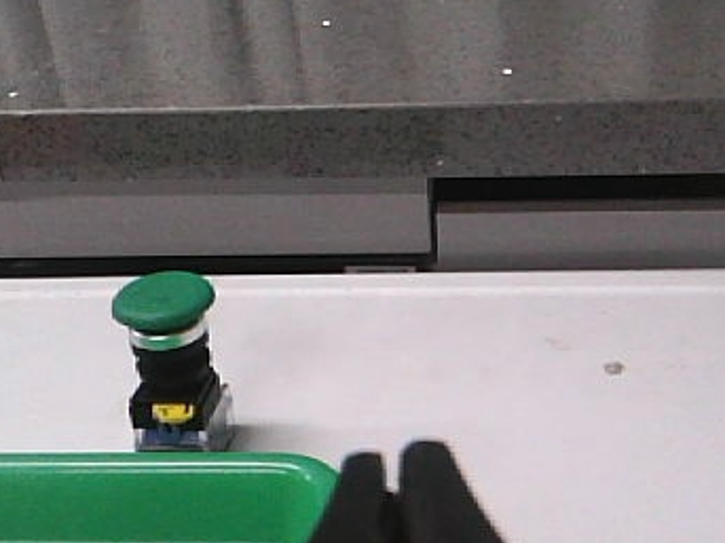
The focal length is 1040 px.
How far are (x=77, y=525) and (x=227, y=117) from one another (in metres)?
0.22

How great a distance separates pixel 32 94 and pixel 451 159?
228 millimetres

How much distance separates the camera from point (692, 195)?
1.755ft

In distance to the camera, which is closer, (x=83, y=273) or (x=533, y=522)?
(x=533, y=522)

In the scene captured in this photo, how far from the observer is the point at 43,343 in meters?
0.52

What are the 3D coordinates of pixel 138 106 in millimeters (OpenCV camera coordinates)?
(-114, -84, 533)

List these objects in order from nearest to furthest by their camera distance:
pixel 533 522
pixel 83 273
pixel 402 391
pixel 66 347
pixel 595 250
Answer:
1. pixel 533 522
2. pixel 402 391
3. pixel 66 347
4. pixel 595 250
5. pixel 83 273

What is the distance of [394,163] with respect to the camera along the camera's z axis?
1.720 ft

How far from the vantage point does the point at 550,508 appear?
0.39 metres

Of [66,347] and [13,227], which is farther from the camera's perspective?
[13,227]

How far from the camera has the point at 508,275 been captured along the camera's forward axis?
54.9cm

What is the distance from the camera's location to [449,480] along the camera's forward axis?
10.4cm

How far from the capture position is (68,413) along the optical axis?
0.47 metres

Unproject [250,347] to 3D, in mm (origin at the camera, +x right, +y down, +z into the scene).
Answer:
(-54, 37, 506)

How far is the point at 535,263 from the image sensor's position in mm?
560

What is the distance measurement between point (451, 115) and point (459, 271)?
97mm

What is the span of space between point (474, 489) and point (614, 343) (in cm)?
12.2

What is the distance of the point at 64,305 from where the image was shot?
0.56 meters

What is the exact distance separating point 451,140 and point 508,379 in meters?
0.12

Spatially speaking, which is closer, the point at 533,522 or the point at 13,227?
the point at 533,522

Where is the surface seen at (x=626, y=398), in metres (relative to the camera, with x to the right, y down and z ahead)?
(0.114, 0.055, 0.448)

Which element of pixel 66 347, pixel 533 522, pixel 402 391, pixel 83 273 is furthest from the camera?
pixel 83 273

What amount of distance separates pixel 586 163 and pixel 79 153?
0.26 metres
